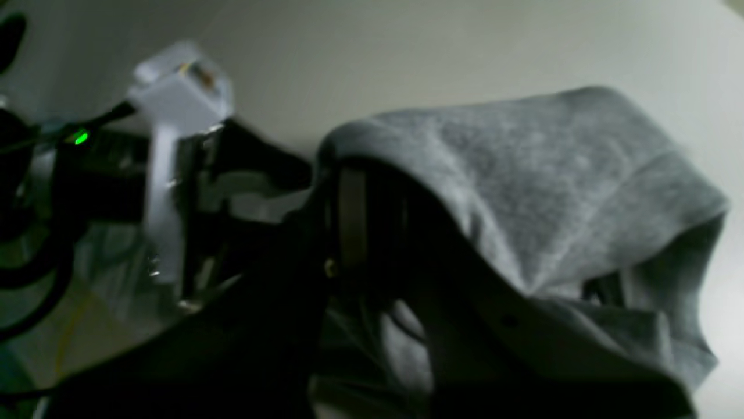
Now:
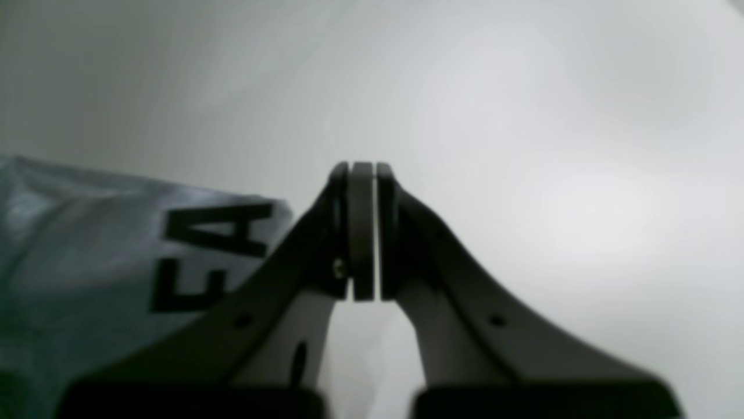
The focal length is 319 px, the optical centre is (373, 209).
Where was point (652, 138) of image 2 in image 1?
out of view
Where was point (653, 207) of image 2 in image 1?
out of view
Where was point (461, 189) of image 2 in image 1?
[739, 234]
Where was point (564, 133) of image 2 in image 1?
out of view
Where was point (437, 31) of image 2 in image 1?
[724, 107]
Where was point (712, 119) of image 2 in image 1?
out of view
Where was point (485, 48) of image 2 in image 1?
out of view
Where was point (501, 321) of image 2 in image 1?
on the gripper
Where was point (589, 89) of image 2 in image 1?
out of view
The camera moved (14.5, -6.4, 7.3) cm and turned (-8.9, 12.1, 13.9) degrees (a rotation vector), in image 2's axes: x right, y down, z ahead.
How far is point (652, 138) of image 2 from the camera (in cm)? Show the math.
Match in image 1: out of view, so can't triangulate
Depth ≈ 19.6 cm
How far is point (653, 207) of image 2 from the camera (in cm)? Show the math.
Match in image 1: out of view, so can't triangulate
Depth ≈ 19.3 cm
